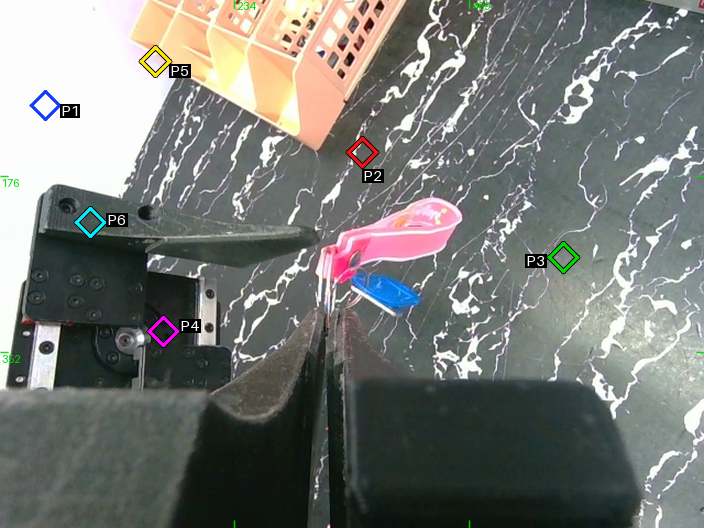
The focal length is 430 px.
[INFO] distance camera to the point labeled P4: 0.228 metres
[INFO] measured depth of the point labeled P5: 0.660 metres
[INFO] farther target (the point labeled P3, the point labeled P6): the point labeled P3
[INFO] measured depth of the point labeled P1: 0.594 metres
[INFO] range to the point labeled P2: 0.475 metres
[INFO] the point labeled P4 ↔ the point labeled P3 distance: 0.306 metres
